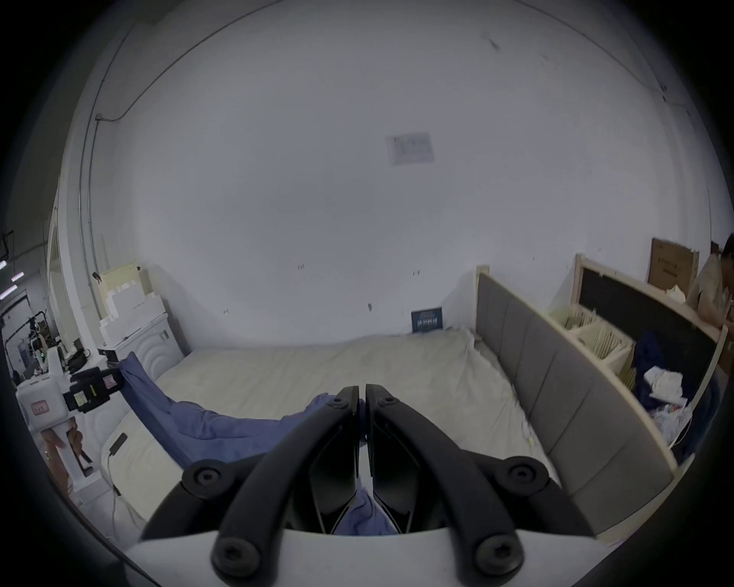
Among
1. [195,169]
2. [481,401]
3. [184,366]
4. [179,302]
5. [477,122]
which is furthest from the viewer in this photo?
[179,302]

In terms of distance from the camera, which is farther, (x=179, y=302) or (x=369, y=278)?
(x=179, y=302)

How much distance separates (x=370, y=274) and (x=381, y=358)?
17.03 inches

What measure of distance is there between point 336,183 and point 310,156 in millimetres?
210

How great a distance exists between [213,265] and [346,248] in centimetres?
88.8

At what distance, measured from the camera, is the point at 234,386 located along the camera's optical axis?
0.910 meters

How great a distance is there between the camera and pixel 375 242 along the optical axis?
3.545 ft

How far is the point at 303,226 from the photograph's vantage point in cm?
107.3

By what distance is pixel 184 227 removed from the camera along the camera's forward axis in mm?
1096

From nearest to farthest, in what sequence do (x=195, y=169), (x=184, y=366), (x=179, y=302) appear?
(x=195, y=169) < (x=184, y=366) < (x=179, y=302)

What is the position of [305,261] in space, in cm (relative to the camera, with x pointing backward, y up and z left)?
(-113.6, 17.9, 33.3)

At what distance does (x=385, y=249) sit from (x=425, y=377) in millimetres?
643

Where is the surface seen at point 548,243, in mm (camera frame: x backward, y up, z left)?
(-994, 308, -1092)

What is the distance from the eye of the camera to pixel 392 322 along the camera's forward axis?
3.999 feet

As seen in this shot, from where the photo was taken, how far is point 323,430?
0.217 feet

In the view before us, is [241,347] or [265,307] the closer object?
[265,307]

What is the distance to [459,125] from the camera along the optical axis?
0.830 meters

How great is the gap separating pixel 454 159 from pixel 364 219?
568 millimetres

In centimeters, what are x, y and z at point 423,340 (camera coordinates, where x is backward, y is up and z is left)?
(-108.6, -23.9, -29.2)

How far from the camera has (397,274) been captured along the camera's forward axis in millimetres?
1129

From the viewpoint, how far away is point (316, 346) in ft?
4.040

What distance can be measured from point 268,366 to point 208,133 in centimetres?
149.5
